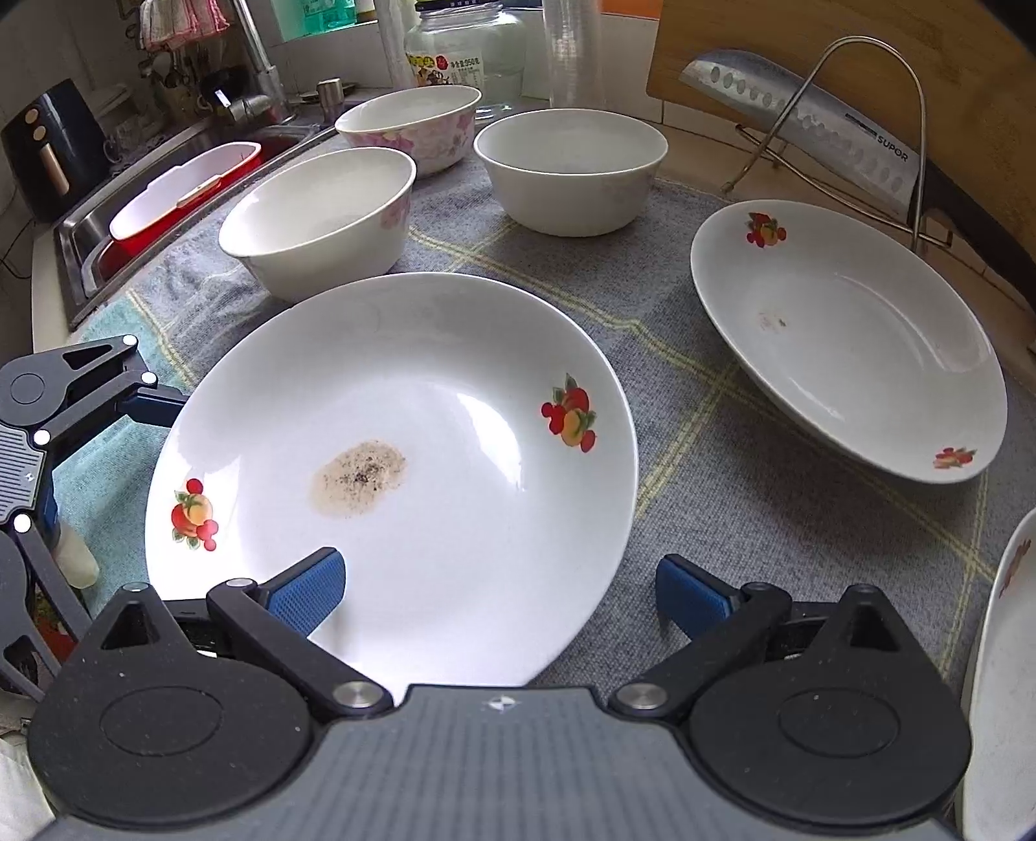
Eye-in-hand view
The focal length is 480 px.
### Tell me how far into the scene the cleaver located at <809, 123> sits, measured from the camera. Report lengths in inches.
Around 8.0 in

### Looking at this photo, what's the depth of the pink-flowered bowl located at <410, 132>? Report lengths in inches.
Around 10.4 in

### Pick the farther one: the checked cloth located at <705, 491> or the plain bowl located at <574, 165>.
The plain bowl

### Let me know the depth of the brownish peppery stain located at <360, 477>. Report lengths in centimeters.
Around 17.6 cm

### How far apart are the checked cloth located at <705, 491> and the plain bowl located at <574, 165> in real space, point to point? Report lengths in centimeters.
Around 22.6 cm

